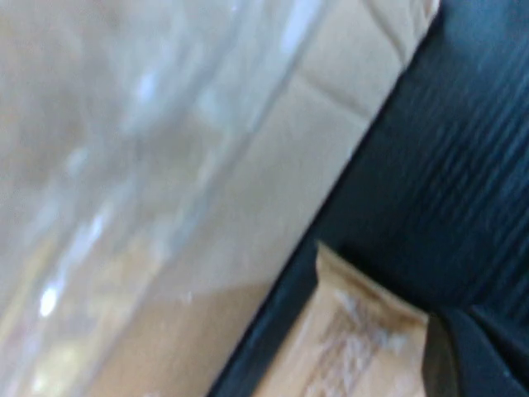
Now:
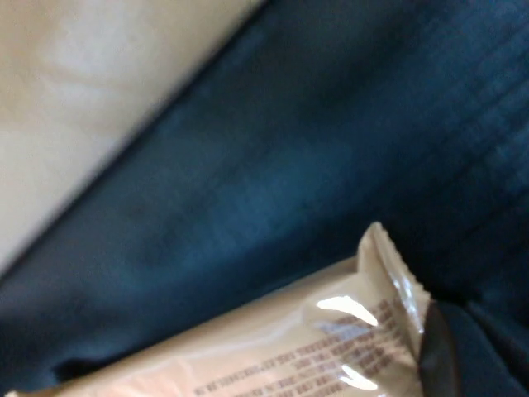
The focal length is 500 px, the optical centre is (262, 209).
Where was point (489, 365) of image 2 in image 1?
on the gripper
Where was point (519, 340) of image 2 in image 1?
on the gripper
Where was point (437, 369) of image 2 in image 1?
on the gripper
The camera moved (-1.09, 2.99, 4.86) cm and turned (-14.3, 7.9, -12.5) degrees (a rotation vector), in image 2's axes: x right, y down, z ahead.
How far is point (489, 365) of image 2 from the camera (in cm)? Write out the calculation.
In image 1: it moves with the camera, so can't triangulate
Estimated depth ≈ 8.8 cm
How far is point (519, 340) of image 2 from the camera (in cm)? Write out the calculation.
In image 1: it moves with the camera, so can't triangulate
Estimated depth ≈ 9.7 cm
